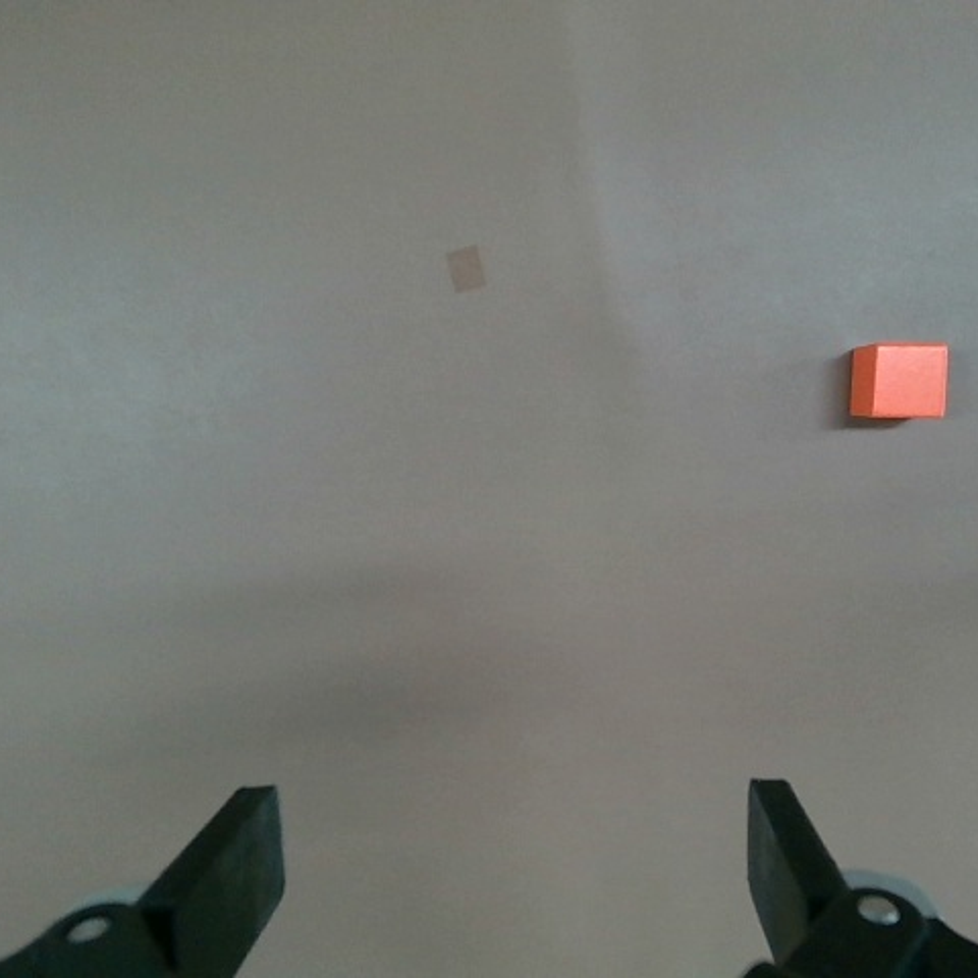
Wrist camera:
### Compute the up-down displacement of the orange cube @ (899, 377) from the gripper's pointing axis in the gripper's own frame. No need to be exact. Spell it out.
eleven centimetres up

### Can you see if the orange cube @ (899, 377) is left of the fingertips? Reply YES or NO.
NO

### how far do I still have to push forward to be even with the orange cube @ (899, 377)
No need to be exact. Spell it out.
thirty-seven centimetres

